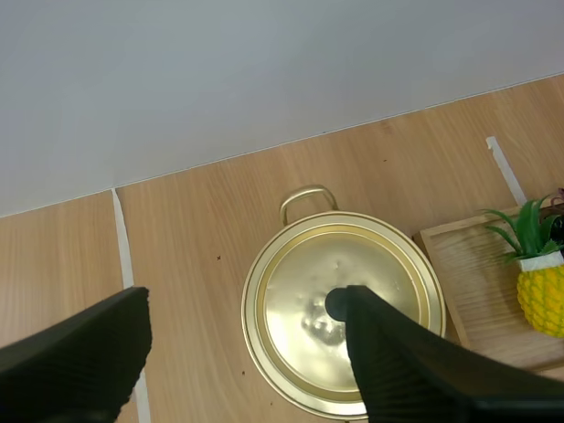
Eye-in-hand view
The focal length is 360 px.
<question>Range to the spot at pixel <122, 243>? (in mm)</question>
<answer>415 mm</answer>
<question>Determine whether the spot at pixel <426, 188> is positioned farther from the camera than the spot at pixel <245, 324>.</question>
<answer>yes</answer>
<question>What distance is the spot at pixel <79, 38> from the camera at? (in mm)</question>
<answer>236 mm</answer>
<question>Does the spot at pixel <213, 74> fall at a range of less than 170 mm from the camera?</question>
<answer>no</answer>
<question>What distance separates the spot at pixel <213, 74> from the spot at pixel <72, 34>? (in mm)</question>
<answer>104 mm</answer>
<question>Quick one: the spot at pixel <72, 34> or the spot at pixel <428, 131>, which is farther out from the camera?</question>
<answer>the spot at pixel <428, 131></answer>
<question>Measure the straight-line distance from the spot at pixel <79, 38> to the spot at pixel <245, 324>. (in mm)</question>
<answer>244 mm</answer>
